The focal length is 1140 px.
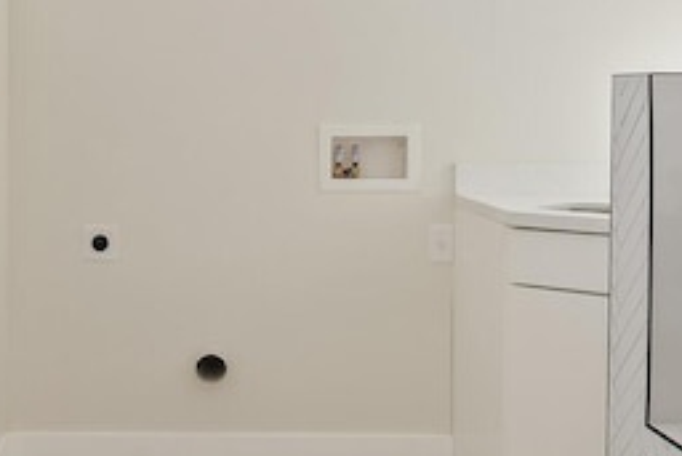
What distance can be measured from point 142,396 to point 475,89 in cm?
139

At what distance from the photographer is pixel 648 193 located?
2.20m

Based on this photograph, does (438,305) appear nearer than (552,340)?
No

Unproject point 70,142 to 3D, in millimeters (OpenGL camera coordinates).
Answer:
(-825, 258, -3407)

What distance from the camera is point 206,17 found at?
3.41 m

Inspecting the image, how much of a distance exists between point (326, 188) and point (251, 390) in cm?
66

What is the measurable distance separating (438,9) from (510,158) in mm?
505

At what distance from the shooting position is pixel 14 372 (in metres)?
3.47

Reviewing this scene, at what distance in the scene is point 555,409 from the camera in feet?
9.64

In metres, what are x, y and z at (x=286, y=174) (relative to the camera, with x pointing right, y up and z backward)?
(-0.17, 0.16, -3.50)

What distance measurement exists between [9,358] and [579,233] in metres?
1.74

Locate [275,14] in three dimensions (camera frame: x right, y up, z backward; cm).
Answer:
(-20, 65, -344)

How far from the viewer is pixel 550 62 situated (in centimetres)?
353

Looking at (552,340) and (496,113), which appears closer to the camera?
(552,340)

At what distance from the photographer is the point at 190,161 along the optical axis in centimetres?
345

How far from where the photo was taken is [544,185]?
3.54 m

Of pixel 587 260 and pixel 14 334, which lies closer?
pixel 587 260

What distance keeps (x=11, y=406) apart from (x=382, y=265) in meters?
1.21

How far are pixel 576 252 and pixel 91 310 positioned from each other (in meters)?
1.47

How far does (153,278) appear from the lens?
3480mm

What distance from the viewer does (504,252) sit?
3.00m
